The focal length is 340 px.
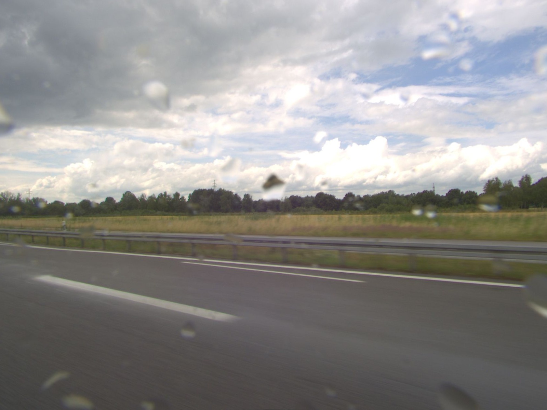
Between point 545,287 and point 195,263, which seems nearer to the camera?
point 545,287

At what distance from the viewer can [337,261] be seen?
418 inches

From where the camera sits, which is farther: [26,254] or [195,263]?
[26,254]

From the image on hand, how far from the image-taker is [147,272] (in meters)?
8.91

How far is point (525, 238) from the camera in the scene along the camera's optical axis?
646 inches

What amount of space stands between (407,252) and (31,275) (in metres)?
9.82

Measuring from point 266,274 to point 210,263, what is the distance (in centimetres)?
267

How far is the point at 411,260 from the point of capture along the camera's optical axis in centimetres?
983

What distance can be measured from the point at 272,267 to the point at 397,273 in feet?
11.3

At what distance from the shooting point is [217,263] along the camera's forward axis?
10.6 m

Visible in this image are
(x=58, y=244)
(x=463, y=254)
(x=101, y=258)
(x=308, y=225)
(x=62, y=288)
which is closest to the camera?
(x=62, y=288)

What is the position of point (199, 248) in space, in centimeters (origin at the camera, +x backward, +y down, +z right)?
(-1383, 173, -308)

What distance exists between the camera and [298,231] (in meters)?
24.7

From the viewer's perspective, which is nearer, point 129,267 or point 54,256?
point 129,267

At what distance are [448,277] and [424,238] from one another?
33.2 feet

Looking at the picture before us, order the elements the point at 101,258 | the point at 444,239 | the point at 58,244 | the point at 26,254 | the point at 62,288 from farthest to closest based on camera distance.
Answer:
1. the point at 58,244
2. the point at 444,239
3. the point at 26,254
4. the point at 101,258
5. the point at 62,288

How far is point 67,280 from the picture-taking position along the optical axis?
782 cm

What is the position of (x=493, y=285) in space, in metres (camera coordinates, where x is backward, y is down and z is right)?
(-7.53, 1.72, 4.91)

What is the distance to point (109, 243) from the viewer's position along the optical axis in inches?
679

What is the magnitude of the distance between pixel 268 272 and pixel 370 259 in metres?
4.89

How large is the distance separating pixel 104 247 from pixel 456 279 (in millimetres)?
15265

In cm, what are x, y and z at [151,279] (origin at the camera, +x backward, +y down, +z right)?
(-785, 170, -287)

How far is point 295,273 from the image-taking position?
879 cm
